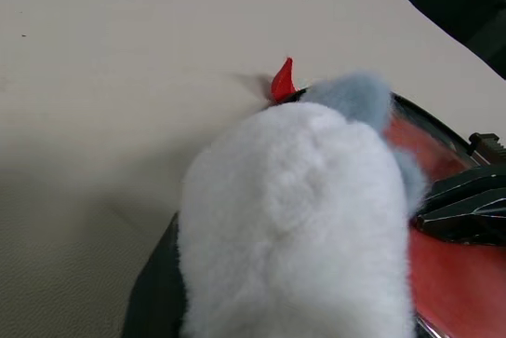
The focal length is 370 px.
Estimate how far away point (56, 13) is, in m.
0.158
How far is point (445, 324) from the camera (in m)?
0.127
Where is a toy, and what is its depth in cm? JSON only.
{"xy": [301, 242], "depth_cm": 5.6}
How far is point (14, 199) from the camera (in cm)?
10.4
